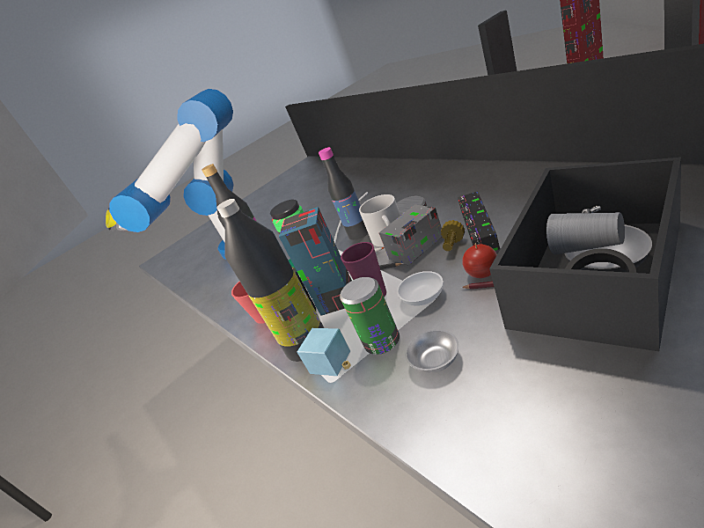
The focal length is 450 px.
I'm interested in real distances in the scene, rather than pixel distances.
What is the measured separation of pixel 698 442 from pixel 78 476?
1.962 m

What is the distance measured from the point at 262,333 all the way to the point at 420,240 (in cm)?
38.5

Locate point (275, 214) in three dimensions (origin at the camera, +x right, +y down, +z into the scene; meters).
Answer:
(-0.181, -0.117, 1.050)

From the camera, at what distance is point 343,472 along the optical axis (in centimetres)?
129.5

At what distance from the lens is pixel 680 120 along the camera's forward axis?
33.03 inches

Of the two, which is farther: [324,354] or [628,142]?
[628,142]

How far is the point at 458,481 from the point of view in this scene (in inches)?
20.84

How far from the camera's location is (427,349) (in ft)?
2.349

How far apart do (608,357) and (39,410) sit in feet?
8.318

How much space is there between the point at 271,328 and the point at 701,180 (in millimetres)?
827

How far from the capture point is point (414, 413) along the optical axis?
0.632 meters

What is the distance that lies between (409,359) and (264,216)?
0.943m

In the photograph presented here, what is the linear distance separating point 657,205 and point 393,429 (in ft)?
1.874

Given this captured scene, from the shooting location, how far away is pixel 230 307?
1.073 metres

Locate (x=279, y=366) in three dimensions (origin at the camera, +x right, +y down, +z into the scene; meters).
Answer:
(-0.134, 0.190, 0.825)

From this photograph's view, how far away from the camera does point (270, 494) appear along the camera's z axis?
1324mm

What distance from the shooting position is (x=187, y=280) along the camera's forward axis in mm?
1298

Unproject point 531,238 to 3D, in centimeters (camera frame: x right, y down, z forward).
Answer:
(29.9, -4.3, 74.6)

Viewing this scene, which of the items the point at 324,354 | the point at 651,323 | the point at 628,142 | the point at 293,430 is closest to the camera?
the point at 651,323

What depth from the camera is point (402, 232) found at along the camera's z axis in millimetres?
913

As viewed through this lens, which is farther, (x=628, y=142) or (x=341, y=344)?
(x=628, y=142)

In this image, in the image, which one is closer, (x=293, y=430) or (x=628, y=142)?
(x=628, y=142)

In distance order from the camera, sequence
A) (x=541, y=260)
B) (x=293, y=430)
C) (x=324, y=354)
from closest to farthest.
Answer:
(x=324, y=354) < (x=541, y=260) < (x=293, y=430)
